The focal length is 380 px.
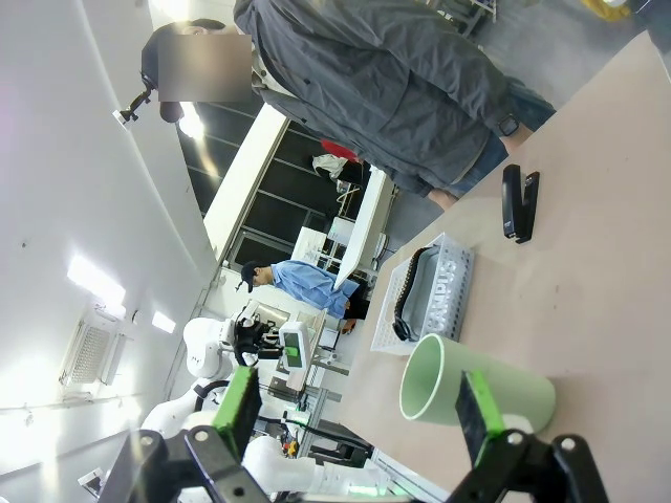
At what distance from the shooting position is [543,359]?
394mm

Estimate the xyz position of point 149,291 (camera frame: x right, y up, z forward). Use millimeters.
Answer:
(-1917, -325, 3585)

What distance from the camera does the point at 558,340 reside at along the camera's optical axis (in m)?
0.38

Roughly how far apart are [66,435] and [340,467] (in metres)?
2.73

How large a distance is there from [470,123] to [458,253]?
31.2cm

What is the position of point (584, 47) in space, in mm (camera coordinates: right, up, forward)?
(1550, 1328, 1752)

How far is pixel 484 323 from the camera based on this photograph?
560 millimetres

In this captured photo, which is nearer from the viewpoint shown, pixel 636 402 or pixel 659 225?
pixel 636 402

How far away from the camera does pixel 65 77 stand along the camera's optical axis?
1528 millimetres

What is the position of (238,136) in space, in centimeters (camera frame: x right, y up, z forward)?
(-152.8, 193.1, 561.8)

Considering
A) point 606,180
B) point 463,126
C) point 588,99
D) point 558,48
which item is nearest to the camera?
point 606,180

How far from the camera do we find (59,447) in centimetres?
223.0

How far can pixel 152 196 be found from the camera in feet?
9.95

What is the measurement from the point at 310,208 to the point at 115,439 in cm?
458.3

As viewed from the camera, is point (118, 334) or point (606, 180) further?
point (118, 334)

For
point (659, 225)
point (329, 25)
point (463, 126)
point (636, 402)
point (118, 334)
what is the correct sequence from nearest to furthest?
point (636, 402)
point (659, 225)
point (329, 25)
point (463, 126)
point (118, 334)

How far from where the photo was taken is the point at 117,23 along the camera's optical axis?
1.73 m

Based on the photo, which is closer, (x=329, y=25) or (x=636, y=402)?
(x=636, y=402)

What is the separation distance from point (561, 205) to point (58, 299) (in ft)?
8.96

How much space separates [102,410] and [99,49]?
10.085ft

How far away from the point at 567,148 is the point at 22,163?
7.332 feet

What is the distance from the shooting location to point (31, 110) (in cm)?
138.4

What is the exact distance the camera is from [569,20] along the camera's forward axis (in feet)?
6.40
